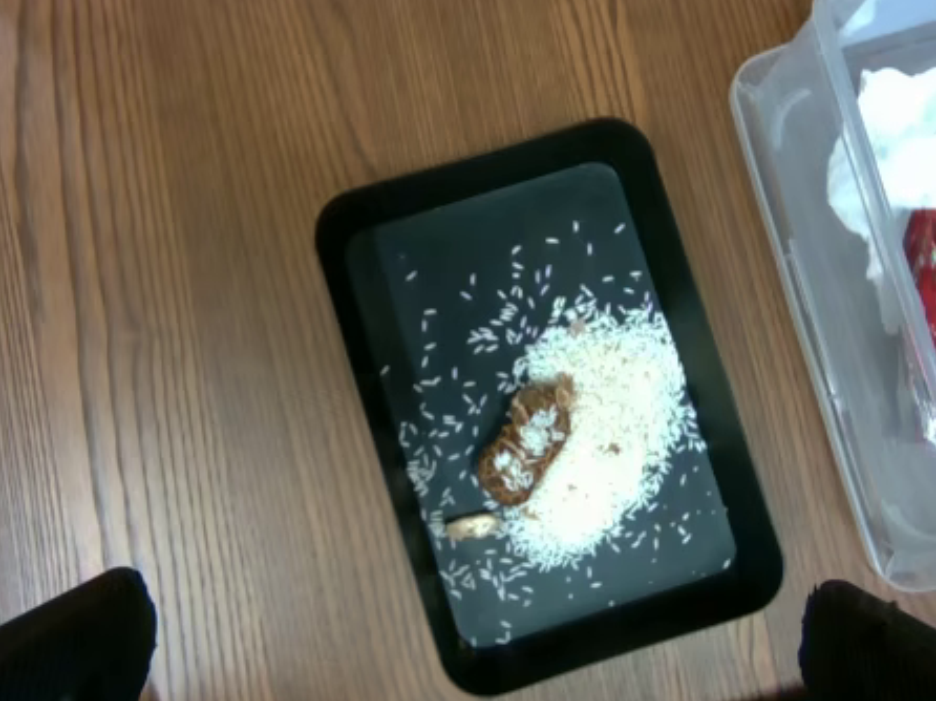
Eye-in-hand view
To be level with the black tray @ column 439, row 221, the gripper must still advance 32.2 centimeters.
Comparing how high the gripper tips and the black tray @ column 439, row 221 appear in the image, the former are lower.
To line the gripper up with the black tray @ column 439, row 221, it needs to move 2.4 centimeters to the left.
